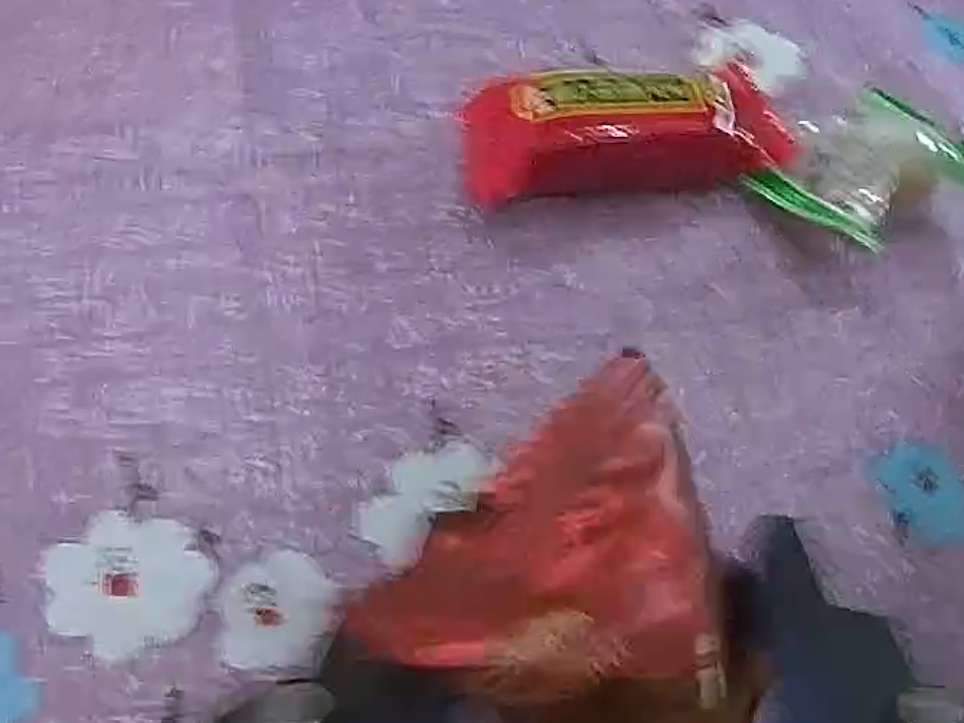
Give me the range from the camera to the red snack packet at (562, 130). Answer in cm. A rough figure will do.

17 centimetres

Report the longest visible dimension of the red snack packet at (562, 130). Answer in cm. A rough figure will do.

7 centimetres

